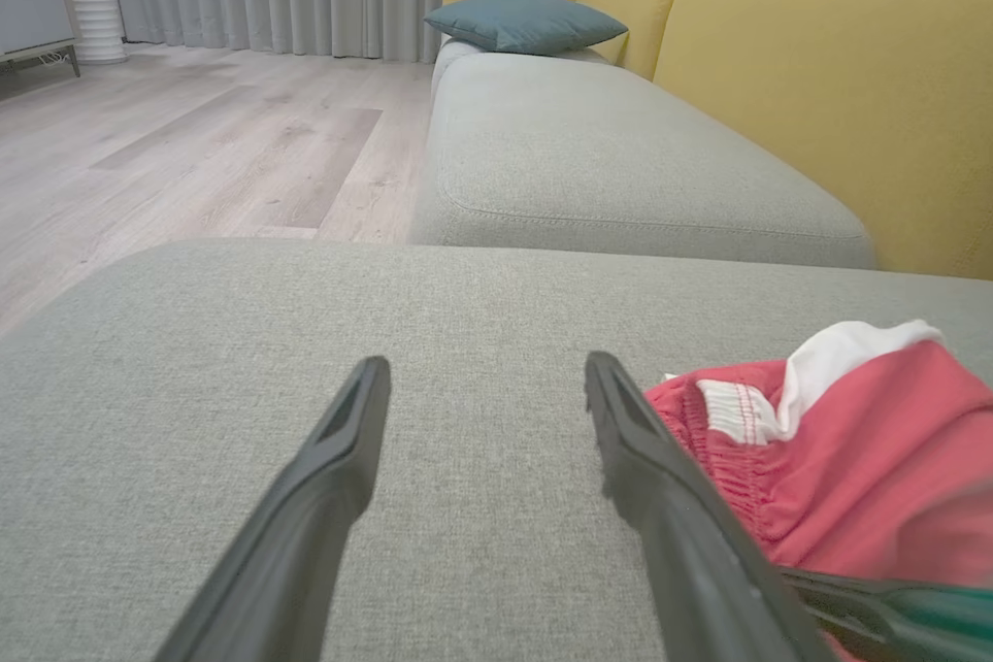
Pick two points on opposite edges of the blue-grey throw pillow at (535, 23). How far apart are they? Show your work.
True size ≈ 63.8 cm
Edges: (427, 15), (626, 30)
Apparent size = √((626 - 427)² + (30 - 15)²) = 200 px
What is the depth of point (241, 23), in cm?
313.9
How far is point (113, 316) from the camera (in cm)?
28.7
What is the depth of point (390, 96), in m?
2.436
